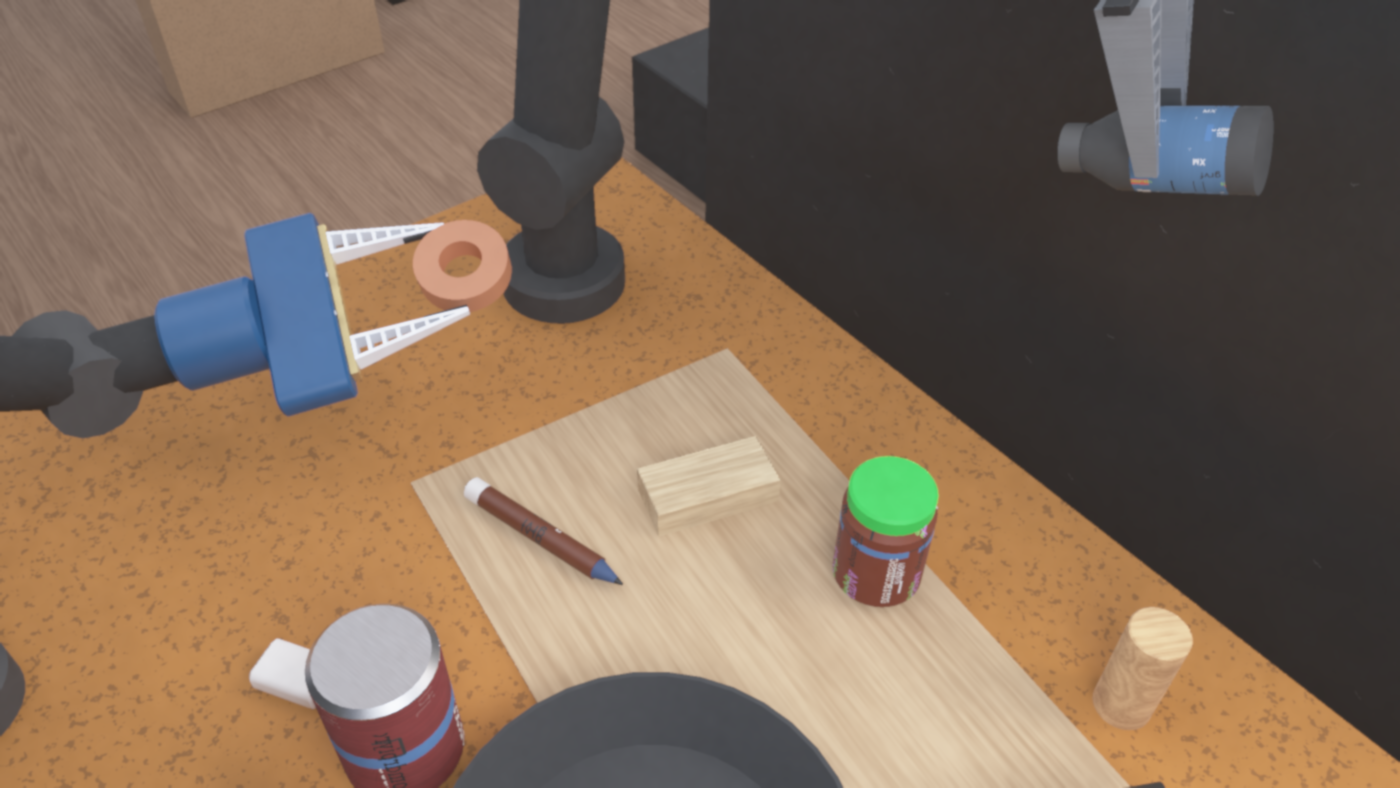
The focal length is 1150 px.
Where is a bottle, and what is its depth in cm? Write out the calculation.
Pixel: (1184, 150)
Edges: (1165, 106), (1165, 191)
Size in the image = 191 − 106 = 85 px
Real size ≈ 4.9 cm
Distance from the camera = focal length × real size ÷ size in the image = 1150 × 4.9 ÷ 85 = 66.3 cm
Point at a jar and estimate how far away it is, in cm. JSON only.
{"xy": [885, 531], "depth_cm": 72.9}
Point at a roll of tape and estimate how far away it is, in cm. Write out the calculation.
Pixel: (455, 245)
Edges: (419, 282), (506, 250)
Size in the image = √((506 − 419)² + (282 − 250)²) = 93 px
Real size ≈ 6.8 cm
Distance from the camera = focal length × real size ÷ size in the image = 1150 × 6.8 ÷ 93 = 84.1 cm
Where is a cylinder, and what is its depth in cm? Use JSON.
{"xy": [1142, 667], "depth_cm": 68.3}
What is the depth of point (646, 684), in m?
0.702
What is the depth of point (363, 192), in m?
2.309
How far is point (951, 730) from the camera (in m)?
0.727
